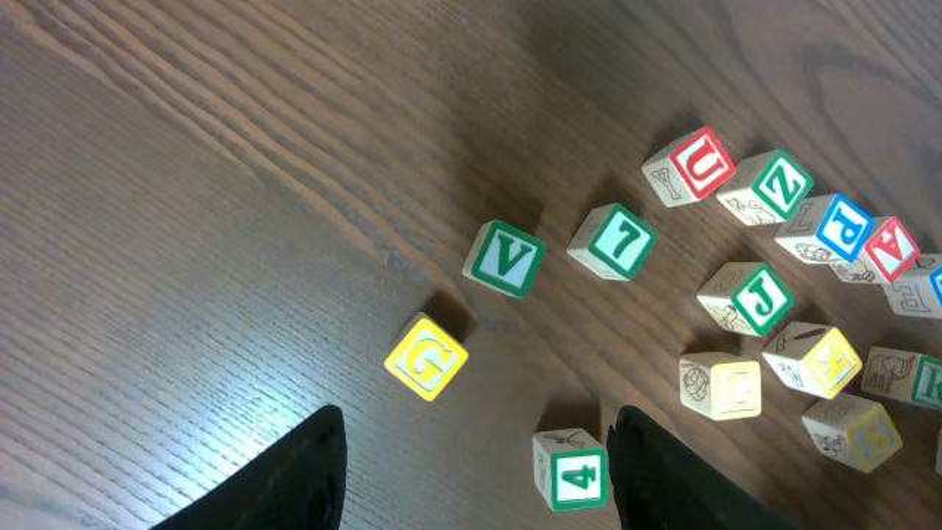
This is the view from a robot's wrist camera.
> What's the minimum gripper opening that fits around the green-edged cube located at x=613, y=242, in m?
Width-wise, the green-edged cube located at x=613, y=242 comes in at 0.038 m.
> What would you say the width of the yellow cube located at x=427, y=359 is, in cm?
To fit around the yellow cube located at x=427, y=359, the fingers should spread 3.1 cm.
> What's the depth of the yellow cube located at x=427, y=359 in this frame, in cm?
The estimated depth of the yellow cube located at x=427, y=359 from the camera is 22.9 cm.
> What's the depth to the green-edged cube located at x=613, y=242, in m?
The green-edged cube located at x=613, y=242 lies at roughly 0.244 m from the camera.
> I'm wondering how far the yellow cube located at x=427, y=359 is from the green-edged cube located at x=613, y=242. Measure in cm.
Measured in 3D, the distance from the green-edged cube located at x=613, y=242 to the yellow cube located at x=427, y=359 is 11.0 cm.
